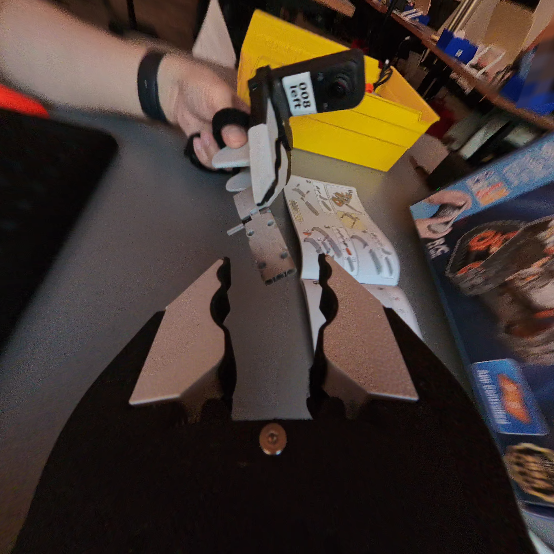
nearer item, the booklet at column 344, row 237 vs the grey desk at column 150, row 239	the grey desk
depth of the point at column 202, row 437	50 millimeters
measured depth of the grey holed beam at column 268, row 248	159 millimeters
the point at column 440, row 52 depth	1875 millimeters
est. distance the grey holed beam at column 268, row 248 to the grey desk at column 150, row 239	125 millimeters
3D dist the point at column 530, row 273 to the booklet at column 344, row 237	167 millimeters
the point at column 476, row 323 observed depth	220 millimeters
